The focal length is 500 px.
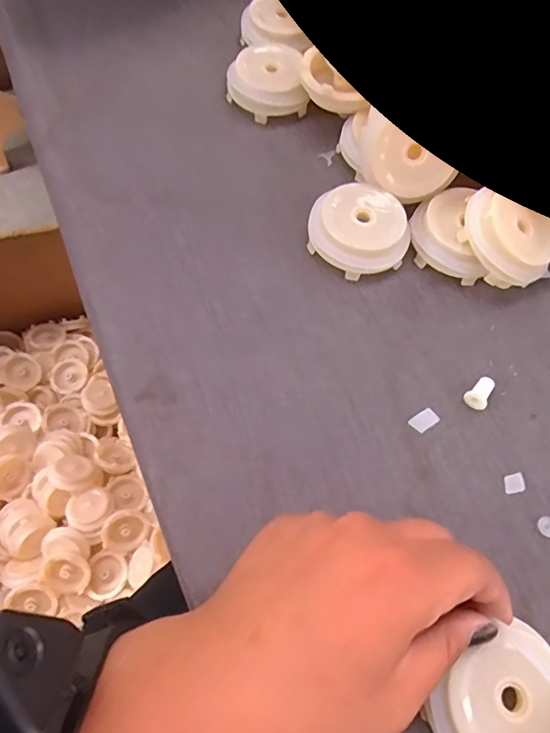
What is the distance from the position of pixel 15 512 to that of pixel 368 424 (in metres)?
0.567

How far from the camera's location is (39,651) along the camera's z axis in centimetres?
13.7

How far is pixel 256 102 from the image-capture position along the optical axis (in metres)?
0.324

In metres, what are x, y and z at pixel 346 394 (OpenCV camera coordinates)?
(0.036, 0.014, 0.253)

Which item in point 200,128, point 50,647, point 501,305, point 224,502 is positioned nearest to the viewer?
point 50,647

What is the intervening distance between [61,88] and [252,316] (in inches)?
8.14

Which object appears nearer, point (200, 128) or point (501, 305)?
point (501, 305)

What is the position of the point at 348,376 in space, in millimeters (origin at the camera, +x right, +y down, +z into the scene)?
(38, 5, 257)

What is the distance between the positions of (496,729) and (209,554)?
0.421 ft

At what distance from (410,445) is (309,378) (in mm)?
60

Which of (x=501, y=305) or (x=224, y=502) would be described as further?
(x=501, y=305)

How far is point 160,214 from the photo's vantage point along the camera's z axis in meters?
0.292

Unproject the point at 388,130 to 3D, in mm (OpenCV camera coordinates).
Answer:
(62, -129, 271)

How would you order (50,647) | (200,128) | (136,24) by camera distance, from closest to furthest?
(50,647), (200,128), (136,24)

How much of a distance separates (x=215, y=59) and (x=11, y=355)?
613 millimetres

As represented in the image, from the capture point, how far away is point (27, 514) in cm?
63.2

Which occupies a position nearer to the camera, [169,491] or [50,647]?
[50,647]

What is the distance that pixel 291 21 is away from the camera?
354 mm

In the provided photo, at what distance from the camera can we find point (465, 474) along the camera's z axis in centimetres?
24.2

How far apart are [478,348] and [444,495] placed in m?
0.084

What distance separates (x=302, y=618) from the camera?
6.07 inches

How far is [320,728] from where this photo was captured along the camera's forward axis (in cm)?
14.5

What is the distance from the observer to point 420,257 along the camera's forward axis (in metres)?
0.288
